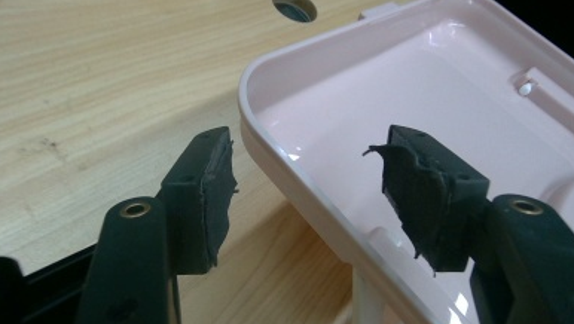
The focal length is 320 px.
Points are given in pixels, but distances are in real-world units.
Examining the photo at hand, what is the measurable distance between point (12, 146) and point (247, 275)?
148mm

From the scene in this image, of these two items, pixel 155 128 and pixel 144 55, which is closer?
pixel 155 128

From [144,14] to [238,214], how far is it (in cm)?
17.9

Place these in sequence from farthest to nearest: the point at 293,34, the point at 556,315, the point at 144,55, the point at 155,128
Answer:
the point at 293,34
the point at 144,55
the point at 155,128
the point at 556,315

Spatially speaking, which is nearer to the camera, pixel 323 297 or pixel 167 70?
pixel 323 297

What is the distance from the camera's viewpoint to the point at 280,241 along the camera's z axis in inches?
8.02

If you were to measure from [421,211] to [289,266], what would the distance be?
0.419ft

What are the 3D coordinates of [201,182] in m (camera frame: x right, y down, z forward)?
(-0.021, 0.005, 0.078)

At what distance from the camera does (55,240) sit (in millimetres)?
162

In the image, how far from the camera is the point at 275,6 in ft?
1.053

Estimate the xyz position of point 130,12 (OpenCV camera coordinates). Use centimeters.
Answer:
(-12.2, -11.6, 24.9)

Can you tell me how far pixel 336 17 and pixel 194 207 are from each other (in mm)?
330

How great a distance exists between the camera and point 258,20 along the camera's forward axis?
30.0cm

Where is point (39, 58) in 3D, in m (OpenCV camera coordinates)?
(-0.158, -0.066, 0.204)

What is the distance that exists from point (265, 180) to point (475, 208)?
0.156 m

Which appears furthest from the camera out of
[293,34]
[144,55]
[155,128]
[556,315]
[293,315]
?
[293,34]

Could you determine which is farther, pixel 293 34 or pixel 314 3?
pixel 314 3

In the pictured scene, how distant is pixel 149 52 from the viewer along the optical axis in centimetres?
23.8

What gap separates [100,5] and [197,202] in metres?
0.241

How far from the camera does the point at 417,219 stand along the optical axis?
0.088 m

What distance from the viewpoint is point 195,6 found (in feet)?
0.914

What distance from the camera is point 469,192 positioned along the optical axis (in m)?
0.075

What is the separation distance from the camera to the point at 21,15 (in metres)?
0.214
